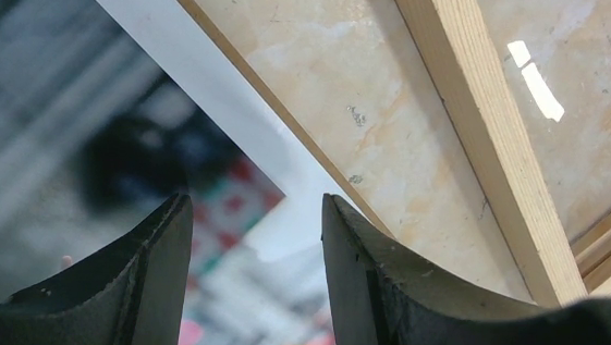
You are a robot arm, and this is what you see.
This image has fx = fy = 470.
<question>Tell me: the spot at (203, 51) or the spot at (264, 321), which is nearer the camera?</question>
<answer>spot at (203, 51)</answer>
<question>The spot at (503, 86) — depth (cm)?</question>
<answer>17.2</answer>
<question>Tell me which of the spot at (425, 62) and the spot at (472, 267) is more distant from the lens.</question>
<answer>spot at (472, 267)</answer>
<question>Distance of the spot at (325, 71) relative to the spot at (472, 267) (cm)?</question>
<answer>12.5</answer>
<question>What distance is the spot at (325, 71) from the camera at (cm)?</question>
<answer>16.4</answer>
